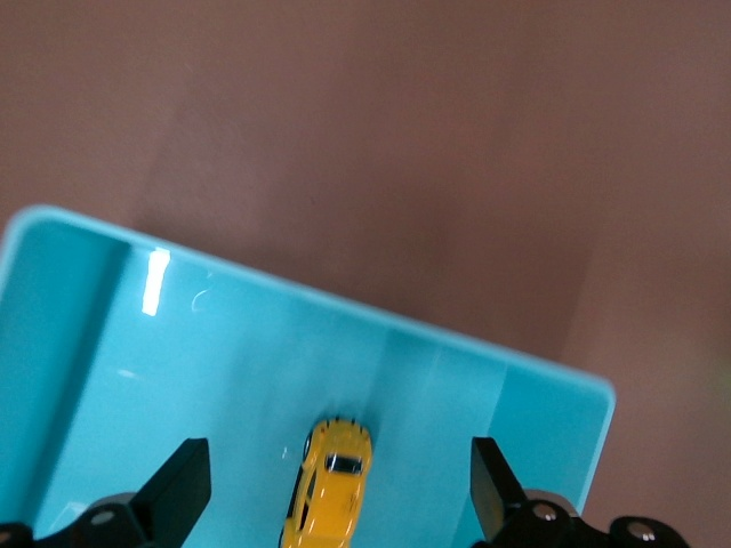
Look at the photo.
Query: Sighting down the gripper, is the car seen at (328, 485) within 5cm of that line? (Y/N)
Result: N
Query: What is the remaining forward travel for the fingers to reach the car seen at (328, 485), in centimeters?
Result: 11.1cm
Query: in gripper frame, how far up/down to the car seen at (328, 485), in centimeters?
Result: down 8.0cm
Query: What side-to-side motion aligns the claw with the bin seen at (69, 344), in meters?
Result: left 0.165m
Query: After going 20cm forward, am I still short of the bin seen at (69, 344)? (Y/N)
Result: N
